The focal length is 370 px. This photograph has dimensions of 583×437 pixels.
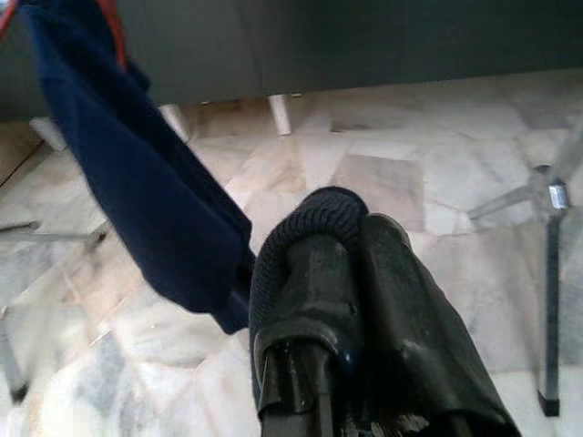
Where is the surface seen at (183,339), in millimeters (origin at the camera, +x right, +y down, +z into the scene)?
(-251, 286, 849)

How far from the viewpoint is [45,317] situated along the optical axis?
97.8 cm

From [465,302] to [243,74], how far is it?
0.787 meters

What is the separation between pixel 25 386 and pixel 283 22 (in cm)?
104.6

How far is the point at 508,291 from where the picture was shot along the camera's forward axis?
2.502ft

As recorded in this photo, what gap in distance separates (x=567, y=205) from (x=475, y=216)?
0.376 meters

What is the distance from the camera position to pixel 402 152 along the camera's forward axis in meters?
1.090

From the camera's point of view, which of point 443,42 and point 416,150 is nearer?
point 443,42

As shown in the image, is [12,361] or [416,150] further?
[416,150]

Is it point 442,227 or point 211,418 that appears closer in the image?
point 211,418

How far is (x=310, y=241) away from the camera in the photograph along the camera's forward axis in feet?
0.255

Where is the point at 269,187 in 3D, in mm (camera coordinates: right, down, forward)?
(-70, -84, 1114)

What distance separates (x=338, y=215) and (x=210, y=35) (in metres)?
0.983

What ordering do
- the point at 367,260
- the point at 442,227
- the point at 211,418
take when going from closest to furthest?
the point at 367,260, the point at 211,418, the point at 442,227

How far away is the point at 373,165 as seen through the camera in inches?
42.58

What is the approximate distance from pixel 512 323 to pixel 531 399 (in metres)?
0.136

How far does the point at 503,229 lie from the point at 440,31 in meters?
0.479

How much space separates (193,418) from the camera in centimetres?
73.4

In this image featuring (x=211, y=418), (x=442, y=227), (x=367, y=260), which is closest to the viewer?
(x=367, y=260)

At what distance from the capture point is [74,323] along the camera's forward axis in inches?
37.20

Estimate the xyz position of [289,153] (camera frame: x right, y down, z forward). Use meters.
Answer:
(-0.011, -0.199, 1.195)

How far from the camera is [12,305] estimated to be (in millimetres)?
1032

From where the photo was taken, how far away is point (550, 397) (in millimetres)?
604
